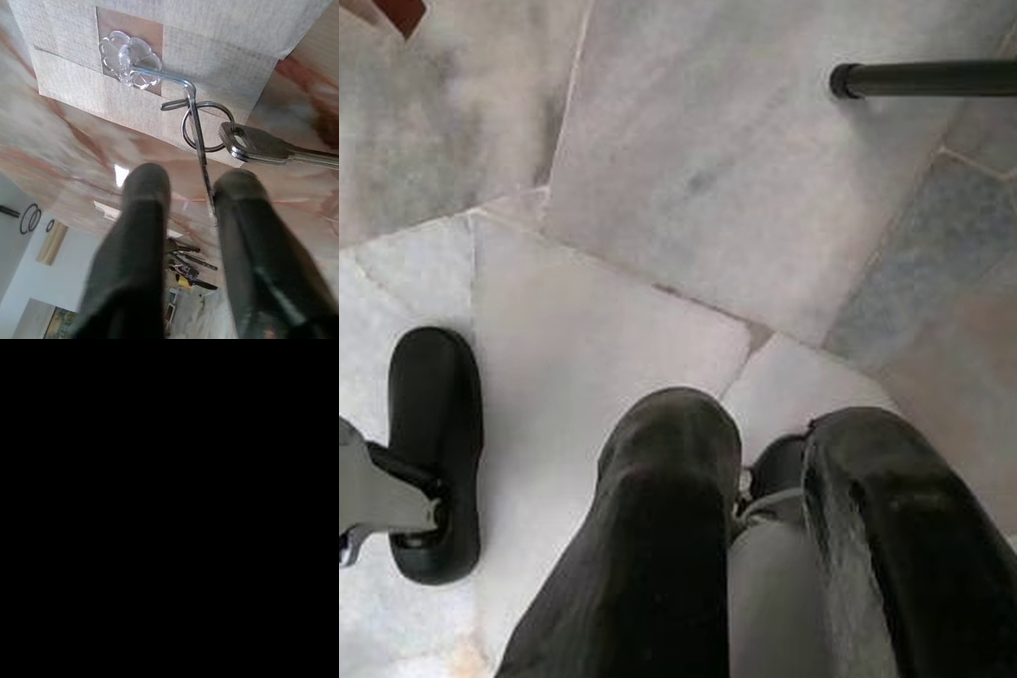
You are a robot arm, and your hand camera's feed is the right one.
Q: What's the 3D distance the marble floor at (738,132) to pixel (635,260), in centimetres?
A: Approximately 12.5 centimetres.
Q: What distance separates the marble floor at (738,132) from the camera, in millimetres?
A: 637 millimetres from the camera.
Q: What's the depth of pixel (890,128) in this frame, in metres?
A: 0.625 metres from the camera.
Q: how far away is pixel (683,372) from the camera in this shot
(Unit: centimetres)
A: About 65.2 centimetres.
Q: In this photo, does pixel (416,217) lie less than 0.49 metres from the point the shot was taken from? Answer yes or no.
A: no
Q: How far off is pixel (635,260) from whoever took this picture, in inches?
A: Somewhere near 25.2 inches.
